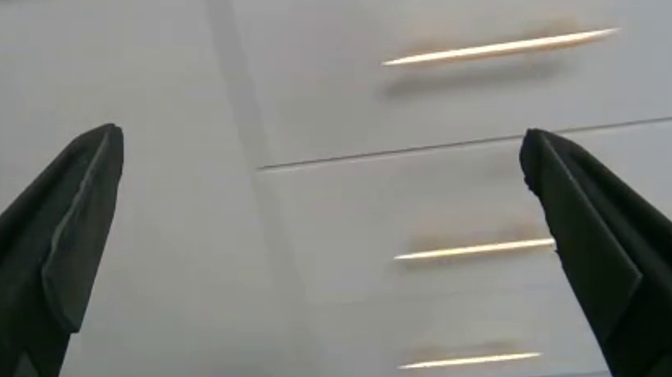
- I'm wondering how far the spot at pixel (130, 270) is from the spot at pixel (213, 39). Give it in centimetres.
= 28
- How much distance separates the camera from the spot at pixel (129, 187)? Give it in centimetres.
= 46
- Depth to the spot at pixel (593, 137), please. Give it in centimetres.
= 48
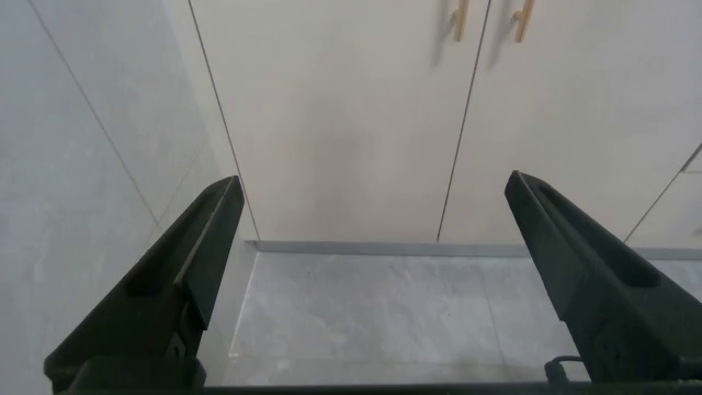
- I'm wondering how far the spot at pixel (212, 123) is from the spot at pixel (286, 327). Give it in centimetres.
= 41
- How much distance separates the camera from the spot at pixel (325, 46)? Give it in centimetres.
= 46
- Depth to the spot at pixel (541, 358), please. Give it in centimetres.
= 68
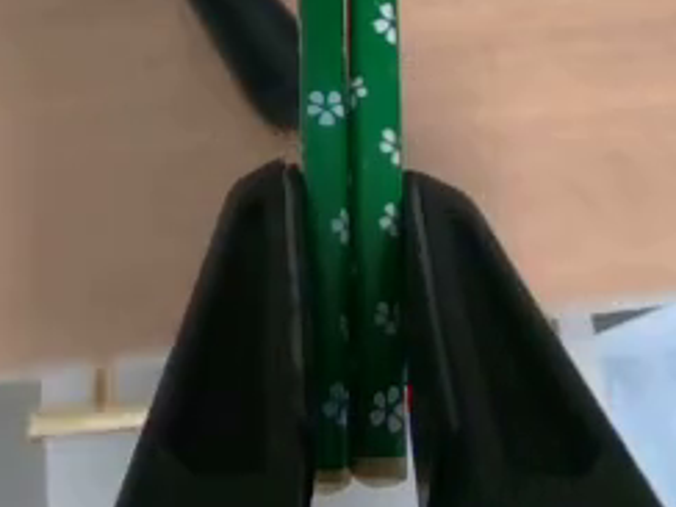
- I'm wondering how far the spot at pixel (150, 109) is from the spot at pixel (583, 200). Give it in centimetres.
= 10
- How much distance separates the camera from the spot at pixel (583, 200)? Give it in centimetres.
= 20
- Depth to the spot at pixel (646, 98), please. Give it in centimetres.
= 21
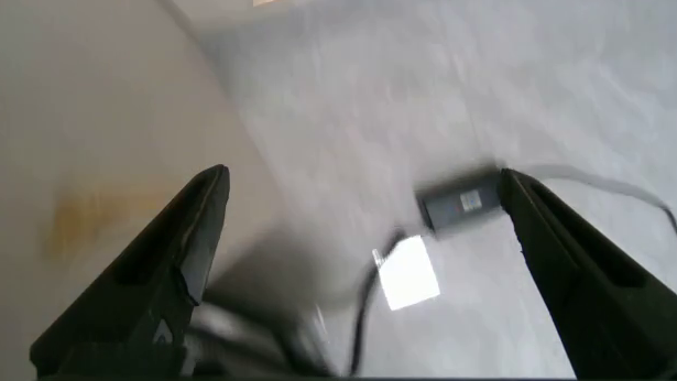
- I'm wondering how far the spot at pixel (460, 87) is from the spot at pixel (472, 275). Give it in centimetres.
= 41
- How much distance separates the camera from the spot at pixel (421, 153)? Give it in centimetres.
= 80
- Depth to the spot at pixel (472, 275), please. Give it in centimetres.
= 79
